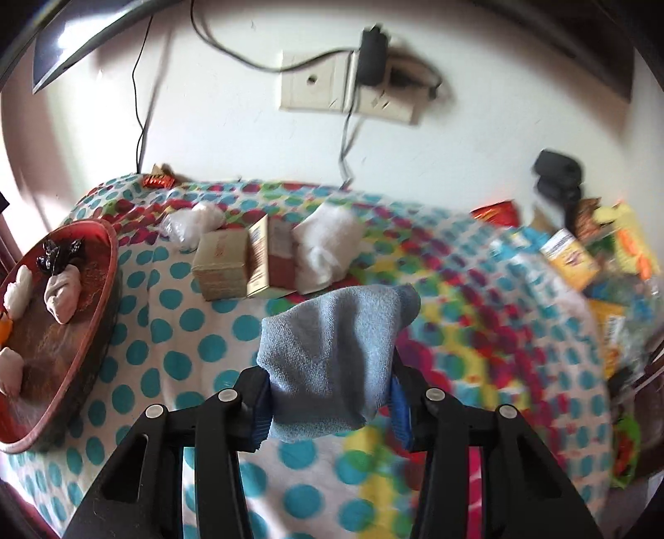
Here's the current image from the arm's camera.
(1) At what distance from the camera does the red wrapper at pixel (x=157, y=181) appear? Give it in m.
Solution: It's about 0.339 metres away.
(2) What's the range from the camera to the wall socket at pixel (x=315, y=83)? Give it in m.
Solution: Estimated at 0.243 metres.
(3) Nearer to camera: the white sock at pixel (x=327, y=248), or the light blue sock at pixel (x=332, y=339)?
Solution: Should be the light blue sock.
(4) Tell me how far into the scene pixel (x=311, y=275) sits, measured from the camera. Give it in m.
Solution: Depth: 0.208 metres.
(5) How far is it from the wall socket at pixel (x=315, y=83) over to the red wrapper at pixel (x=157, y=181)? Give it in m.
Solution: That's roughly 0.301 metres.
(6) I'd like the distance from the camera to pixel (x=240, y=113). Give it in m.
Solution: Approximately 0.282 metres.
